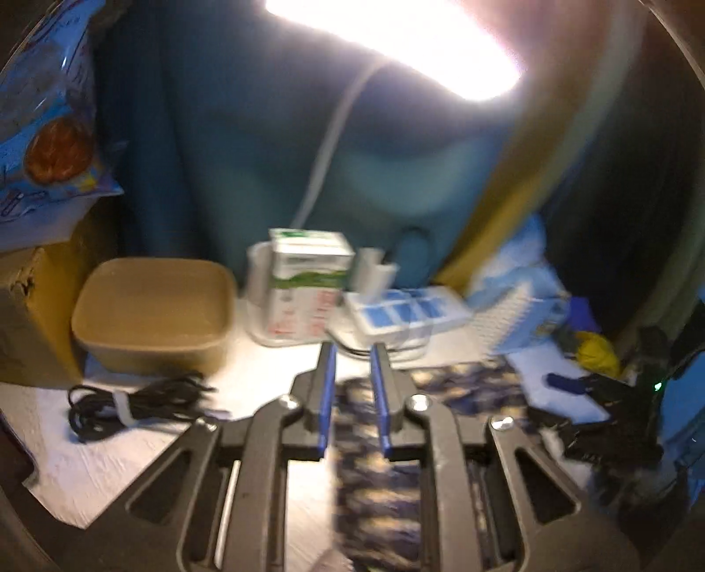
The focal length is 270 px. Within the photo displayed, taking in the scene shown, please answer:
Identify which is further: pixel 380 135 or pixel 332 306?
pixel 332 306

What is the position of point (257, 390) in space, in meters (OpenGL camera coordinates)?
(-0.085, -0.097, -0.225)

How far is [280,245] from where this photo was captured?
0.679 ft

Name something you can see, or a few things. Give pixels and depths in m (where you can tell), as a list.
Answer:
- milk carton [308, 281]: 0.232 m
- tan container [154, 308]: 0.220 m
- coiled black cable [128, 404]
- glaring lamp [396, 39]
- plaid pants [375, 474]: 0.183 m

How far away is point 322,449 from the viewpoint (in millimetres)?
68

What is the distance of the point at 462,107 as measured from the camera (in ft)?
0.56

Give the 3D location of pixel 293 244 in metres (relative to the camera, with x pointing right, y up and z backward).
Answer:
(-0.046, 0.032, -0.213)

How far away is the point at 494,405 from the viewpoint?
238mm

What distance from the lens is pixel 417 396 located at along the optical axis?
8.1 cm

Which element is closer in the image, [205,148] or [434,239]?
[205,148]

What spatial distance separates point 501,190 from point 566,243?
0.88 metres

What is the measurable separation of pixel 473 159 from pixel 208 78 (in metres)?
0.24

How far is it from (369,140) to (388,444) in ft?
0.70

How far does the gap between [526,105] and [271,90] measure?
257 millimetres

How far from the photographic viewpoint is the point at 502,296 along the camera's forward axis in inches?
12.53

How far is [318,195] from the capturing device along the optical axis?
0.25 metres

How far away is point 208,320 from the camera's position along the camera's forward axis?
0.25 meters

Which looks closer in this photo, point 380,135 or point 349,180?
point 380,135
